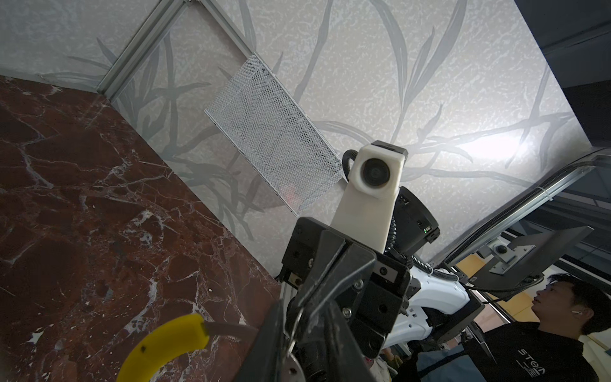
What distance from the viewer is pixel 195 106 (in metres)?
0.62

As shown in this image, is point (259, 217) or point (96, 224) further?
point (259, 217)

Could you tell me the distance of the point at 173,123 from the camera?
637mm

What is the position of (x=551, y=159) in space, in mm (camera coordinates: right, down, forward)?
(717, -82, 621)

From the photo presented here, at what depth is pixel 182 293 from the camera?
39.6cm

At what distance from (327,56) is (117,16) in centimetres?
50.7

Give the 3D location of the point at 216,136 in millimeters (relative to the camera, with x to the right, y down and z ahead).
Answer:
(-264, -151, 642)

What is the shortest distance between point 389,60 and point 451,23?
172 mm

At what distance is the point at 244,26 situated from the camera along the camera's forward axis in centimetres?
57.7

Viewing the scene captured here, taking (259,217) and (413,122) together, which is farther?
(259,217)

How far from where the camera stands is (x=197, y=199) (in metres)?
0.61

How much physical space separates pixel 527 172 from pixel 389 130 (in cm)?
42.8

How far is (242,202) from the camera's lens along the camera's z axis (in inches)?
26.98

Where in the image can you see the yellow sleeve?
(158,344)

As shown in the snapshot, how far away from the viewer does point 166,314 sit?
1.152 ft

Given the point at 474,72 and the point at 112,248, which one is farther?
the point at 474,72

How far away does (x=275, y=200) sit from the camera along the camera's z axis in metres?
0.68

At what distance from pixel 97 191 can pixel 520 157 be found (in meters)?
1.04
